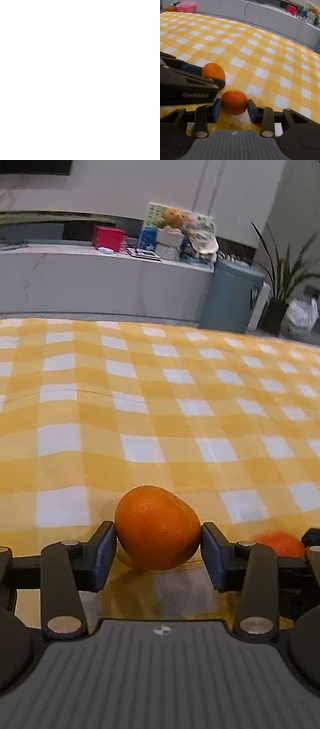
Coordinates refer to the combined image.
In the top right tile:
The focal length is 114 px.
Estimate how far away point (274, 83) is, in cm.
24.5
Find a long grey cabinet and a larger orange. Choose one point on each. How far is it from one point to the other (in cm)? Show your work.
Long grey cabinet: at (266, 11), depth ≈ 133.4 cm
Larger orange: at (213, 71), depth ≈ 18.1 cm
Offset across the image ≈ 99.0 cm
Depth offset = 133.4 − 18.1 = 115.3 cm
Distance = √(offset across the image² + depth offset²) = √(99.0² + 115.3²) = 152.0 cm
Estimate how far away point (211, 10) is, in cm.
160.6
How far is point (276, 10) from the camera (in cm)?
129.8
